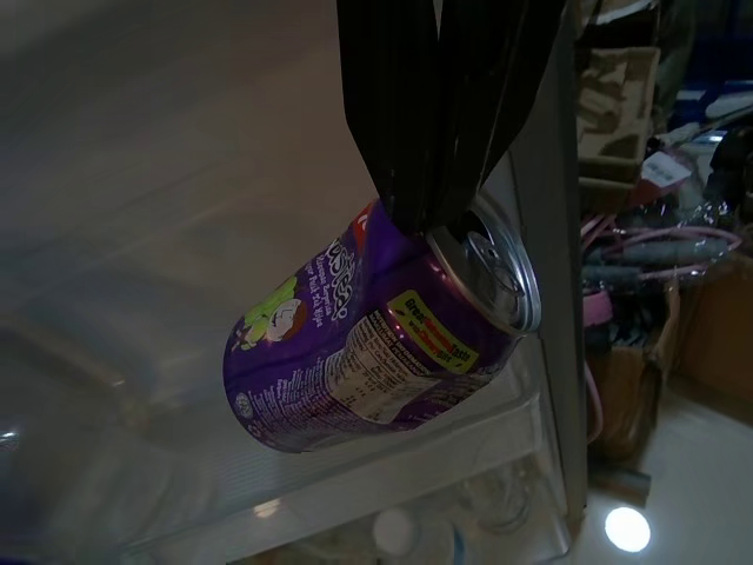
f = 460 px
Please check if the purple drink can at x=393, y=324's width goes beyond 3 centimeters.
yes
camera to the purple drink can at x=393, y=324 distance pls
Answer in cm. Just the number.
10.6
